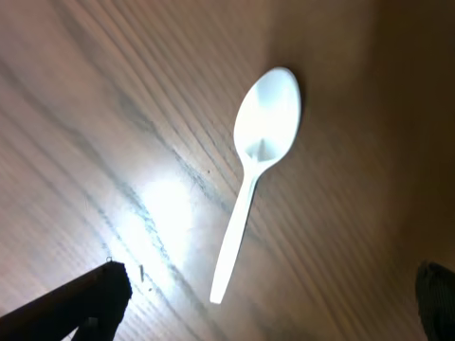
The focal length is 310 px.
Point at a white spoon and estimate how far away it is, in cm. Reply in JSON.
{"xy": [267, 122], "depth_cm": 19.7}
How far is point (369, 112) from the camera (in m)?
0.205
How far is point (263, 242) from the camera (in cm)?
22.0
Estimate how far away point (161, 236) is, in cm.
21.6
